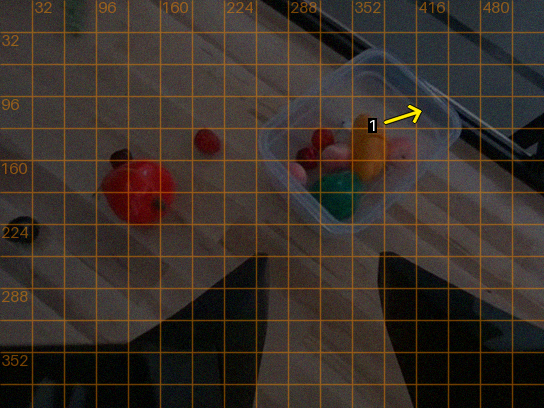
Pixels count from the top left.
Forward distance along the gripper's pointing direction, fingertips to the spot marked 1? approximately 28.5 centimetres
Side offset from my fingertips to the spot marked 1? right 11.5 centimetres
